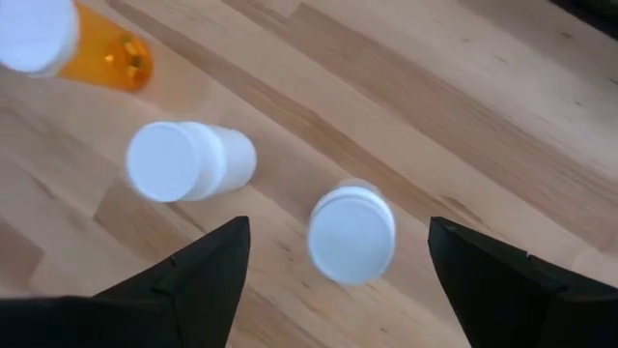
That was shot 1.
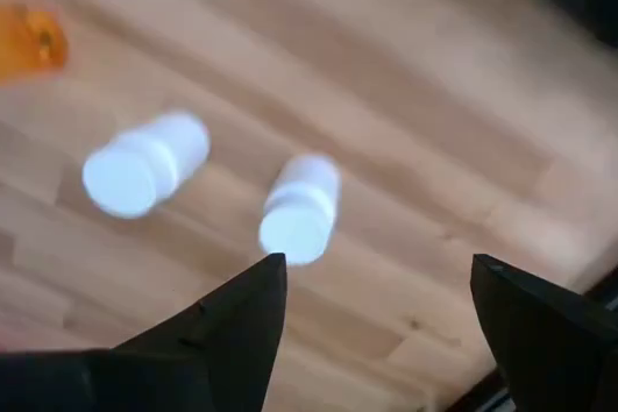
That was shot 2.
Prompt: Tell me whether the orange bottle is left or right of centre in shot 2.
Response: left

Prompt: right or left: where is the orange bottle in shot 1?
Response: left

